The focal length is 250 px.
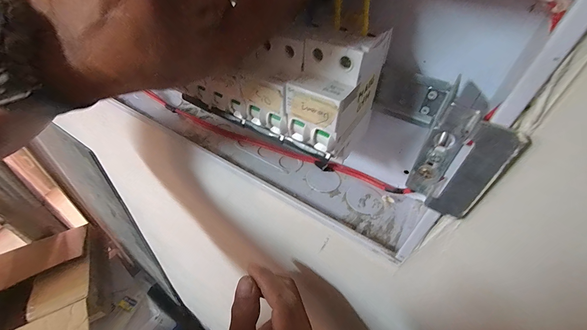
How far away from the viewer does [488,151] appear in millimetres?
111

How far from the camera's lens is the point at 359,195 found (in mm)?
236

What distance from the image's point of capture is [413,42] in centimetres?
17.0

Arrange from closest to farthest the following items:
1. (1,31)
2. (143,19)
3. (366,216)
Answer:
(143,19) → (1,31) → (366,216)

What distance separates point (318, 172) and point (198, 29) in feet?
0.56

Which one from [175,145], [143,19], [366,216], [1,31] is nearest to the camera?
[143,19]

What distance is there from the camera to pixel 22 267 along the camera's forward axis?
0.96 meters

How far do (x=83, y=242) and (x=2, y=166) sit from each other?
0.40 metres

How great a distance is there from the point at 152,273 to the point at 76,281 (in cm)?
26.5

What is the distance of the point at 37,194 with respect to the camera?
1.08m

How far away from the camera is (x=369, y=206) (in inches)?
8.96

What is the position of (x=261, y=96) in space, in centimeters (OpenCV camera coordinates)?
(-2.1, -4.5, 16.5)

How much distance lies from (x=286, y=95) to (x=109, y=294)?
133.0 centimetres

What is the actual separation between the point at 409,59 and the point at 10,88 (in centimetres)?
23.8

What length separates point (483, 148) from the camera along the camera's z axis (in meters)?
0.11

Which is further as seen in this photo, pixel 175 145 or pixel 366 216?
pixel 175 145

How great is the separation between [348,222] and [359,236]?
1.8 cm

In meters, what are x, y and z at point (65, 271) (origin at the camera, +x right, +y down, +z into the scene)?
(-0.870, 0.405, 0.967)

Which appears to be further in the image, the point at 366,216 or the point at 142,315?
the point at 142,315

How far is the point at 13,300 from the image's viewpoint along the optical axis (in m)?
0.89

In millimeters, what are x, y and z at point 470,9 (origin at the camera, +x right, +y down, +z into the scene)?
(102, -90, 146)

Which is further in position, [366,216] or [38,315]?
[38,315]

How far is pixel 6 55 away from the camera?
12.4 cm
